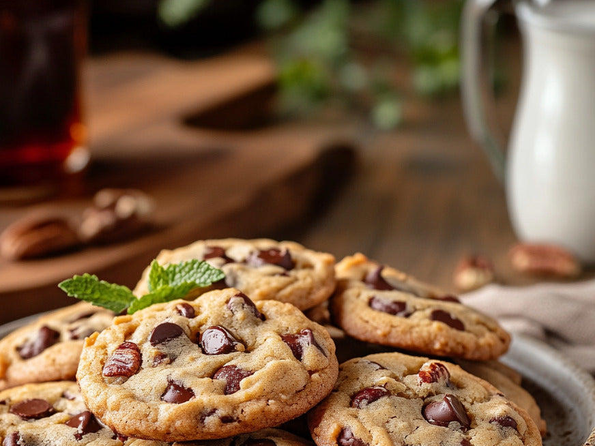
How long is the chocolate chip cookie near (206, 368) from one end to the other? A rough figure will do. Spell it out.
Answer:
Three inches.
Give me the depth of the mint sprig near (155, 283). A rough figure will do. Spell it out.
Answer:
Eighteen inches.
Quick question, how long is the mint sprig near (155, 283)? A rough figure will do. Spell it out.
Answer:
Two inches.
